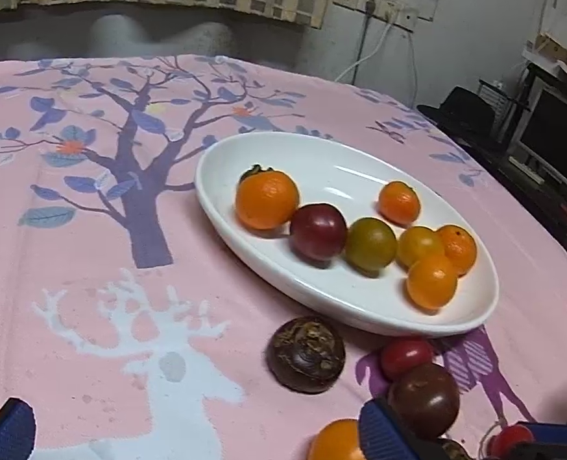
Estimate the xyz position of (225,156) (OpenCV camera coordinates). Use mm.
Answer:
(-47, -63, 332)

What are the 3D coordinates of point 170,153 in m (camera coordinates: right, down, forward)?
(-0.104, -0.074, 0.364)

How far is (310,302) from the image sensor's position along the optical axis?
21.8cm

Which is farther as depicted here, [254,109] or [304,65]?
[304,65]

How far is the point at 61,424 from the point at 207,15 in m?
1.104

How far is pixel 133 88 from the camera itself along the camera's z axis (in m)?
0.483

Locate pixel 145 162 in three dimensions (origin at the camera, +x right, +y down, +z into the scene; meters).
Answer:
(-0.119, -0.062, 0.336)

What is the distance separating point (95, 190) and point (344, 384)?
0.229m

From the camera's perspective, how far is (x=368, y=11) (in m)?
1.161

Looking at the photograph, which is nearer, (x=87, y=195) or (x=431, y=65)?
(x=87, y=195)

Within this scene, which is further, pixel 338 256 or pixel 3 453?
pixel 338 256

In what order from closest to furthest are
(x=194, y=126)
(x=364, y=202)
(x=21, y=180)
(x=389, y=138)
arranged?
(x=21, y=180) → (x=364, y=202) → (x=194, y=126) → (x=389, y=138)

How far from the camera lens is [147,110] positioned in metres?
0.432

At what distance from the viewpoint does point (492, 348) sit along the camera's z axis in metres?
0.272

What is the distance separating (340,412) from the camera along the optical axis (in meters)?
0.193

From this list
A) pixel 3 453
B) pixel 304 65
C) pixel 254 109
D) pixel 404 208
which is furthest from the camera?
pixel 304 65

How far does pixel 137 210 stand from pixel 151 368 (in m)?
0.136

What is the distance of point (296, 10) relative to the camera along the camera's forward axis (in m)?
0.972

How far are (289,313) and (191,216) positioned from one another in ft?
0.350

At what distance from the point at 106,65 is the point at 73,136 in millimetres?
274

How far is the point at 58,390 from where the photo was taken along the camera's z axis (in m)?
0.150

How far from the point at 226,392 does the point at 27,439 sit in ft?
0.367

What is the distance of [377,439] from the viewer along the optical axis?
97 mm
